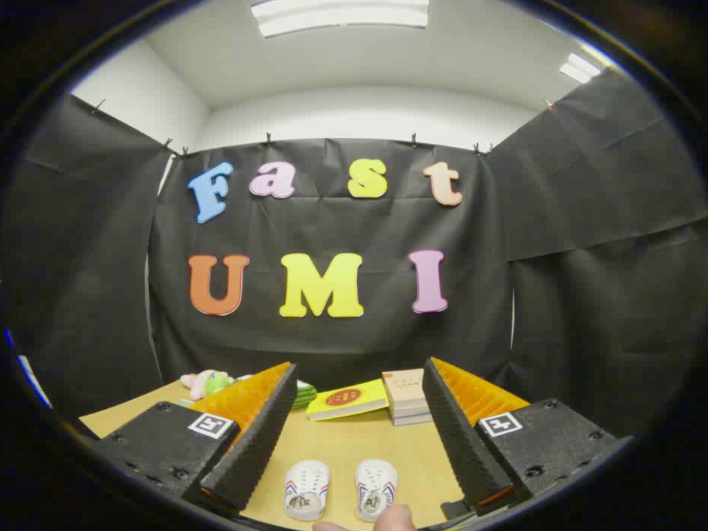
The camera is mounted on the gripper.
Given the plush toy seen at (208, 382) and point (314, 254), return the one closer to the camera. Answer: The plush toy seen at (208, 382).
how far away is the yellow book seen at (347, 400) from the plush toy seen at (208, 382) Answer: Roughly 0.495 m.
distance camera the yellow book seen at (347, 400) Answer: Roughly 0.665 m.
